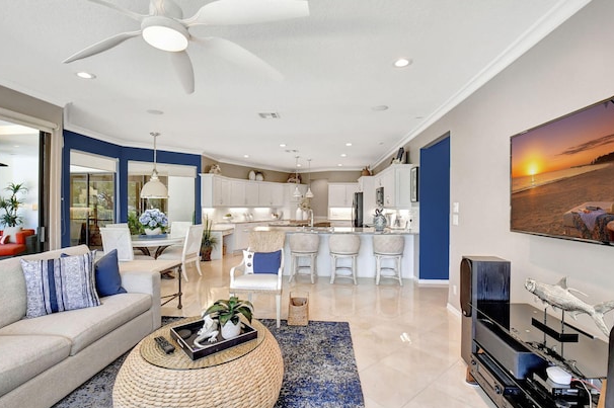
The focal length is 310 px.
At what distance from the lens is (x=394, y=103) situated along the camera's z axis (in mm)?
4047

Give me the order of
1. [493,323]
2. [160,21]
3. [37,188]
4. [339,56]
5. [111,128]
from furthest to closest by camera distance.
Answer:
1. [111,128]
2. [37,188]
3. [339,56]
4. [493,323]
5. [160,21]

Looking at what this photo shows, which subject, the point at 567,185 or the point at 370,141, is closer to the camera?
the point at 567,185

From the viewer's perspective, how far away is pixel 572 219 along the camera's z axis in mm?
1863

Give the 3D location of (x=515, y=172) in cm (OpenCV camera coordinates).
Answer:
(164, -25, 244)

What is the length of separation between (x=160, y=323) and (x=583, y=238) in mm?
3653

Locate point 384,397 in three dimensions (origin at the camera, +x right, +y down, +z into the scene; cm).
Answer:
(55, 137, 219)

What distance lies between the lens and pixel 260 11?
1596mm

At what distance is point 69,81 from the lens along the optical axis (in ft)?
11.4

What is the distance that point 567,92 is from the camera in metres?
2.06

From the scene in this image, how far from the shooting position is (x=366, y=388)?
229 centimetres

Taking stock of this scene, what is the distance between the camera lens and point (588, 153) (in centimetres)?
177

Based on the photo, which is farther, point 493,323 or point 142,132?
point 142,132

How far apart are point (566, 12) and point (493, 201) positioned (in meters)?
1.54

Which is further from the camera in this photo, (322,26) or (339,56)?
(339,56)

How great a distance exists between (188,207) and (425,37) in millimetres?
6839

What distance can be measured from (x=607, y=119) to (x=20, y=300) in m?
4.09

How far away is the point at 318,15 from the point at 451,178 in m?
2.66

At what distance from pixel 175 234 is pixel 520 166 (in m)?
5.56

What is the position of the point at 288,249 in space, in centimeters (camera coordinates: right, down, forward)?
(-34, 85, 580)

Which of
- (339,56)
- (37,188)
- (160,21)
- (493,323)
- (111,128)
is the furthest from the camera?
(111,128)

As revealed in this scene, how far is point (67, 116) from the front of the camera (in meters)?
4.78

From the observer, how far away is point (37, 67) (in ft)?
10.2
